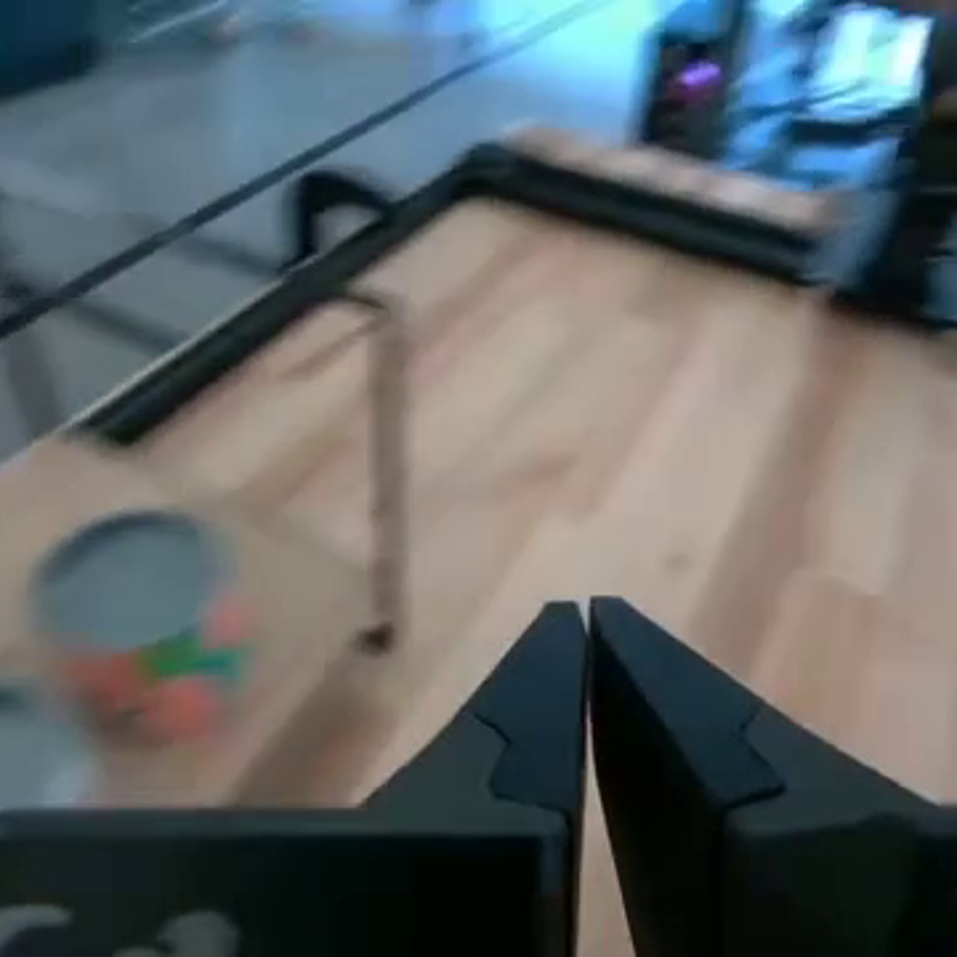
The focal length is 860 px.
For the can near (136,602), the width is 5.8 centimetres.
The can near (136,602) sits 28.6 centimetres from the camera.
